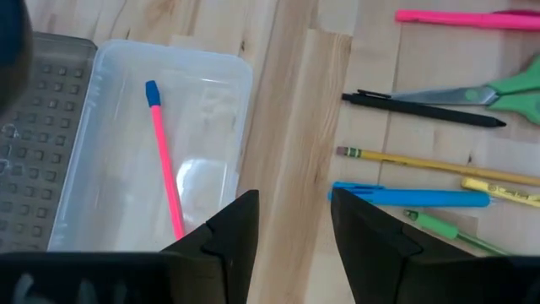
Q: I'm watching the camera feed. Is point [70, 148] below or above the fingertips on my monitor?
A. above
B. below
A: A
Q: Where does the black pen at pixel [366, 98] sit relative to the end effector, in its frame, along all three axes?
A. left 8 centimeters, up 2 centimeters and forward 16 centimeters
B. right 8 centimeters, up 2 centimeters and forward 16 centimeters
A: B
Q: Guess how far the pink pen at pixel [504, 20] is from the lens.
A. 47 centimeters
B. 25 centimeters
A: B
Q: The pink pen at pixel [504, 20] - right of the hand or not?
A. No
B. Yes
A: B
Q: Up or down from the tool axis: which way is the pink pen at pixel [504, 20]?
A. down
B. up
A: B
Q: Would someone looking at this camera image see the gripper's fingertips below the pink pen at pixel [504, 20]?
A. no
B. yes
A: B
